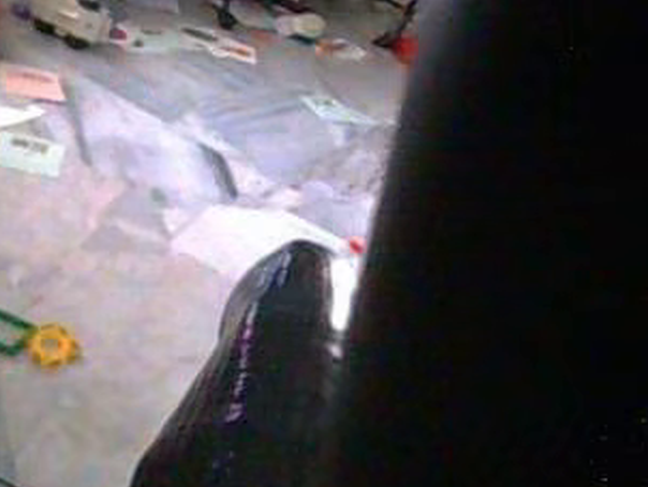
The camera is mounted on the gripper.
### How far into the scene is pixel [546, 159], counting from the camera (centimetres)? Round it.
6 centimetres, roughly.

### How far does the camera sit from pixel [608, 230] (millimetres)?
Depth: 61 millimetres.

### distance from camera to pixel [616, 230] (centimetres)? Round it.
6 centimetres, roughly.

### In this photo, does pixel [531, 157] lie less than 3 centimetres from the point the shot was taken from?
no

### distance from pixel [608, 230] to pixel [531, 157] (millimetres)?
That's roughly 8 millimetres.

